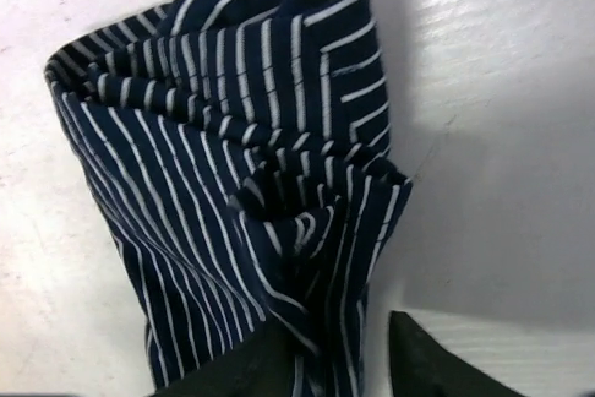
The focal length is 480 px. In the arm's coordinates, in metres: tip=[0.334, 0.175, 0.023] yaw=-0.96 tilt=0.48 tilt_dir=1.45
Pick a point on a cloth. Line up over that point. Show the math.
Cloth: pixel (234, 180)
Where the gripper would land: (332, 312)
Gap right in the image ≈ -0.027 m
Gap up in the image ≈ 0.041 m
Image right, in the arm's axes = (cos(yaw), sin(yaw)) = (cos(-0.96), sin(-0.96)) = (0.574, -0.819)
Image up, in the arm's axes = (-sin(yaw), cos(yaw)) = (0.819, 0.574)
Move = gap right × image right + gap up × image up = -0.027 × (0.574, -0.819) + 0.041 × (0.819, 0.574) = (0.018, 0.046) m
Target = tip + move = (0.334, 0.175) + (0.018, 0.046) = (0.352, 0.221) m
Length of the move = √(0.018² + 0.046²) = 0.049 m
Lined up already (within 0.02 m)? 0.049 ≥ 0.02, so no
